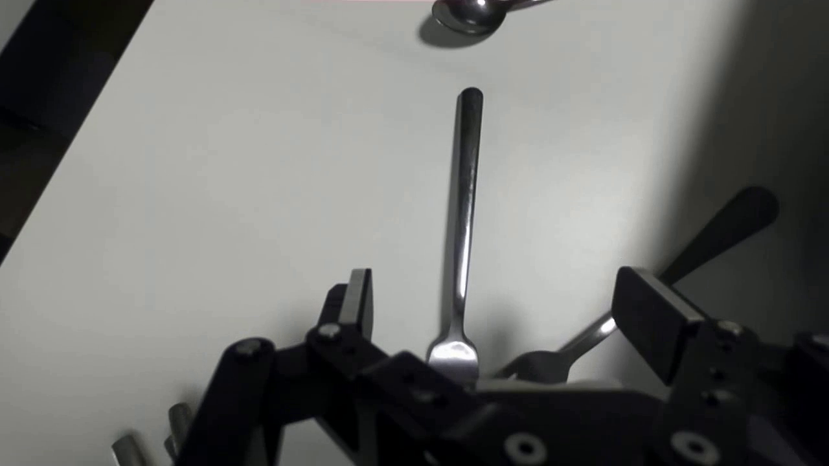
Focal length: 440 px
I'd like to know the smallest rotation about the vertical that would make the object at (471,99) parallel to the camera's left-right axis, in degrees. 87
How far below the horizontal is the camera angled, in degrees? 80
